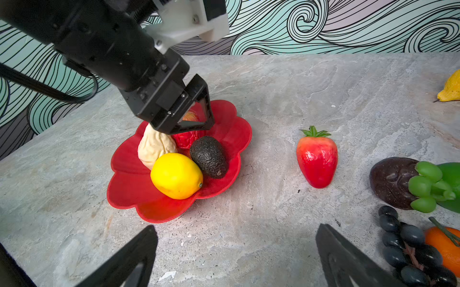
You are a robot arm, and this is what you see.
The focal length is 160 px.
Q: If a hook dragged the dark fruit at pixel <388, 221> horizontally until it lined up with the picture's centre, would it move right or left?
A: left
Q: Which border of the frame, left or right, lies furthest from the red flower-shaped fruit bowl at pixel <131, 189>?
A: right
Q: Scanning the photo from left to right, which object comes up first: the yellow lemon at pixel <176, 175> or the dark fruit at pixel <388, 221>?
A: the yellow lemon
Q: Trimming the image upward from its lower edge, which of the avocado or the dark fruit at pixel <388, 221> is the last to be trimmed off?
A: the avocado
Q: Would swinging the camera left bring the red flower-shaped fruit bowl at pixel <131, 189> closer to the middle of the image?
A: yes
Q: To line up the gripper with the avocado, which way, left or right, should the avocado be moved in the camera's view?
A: right
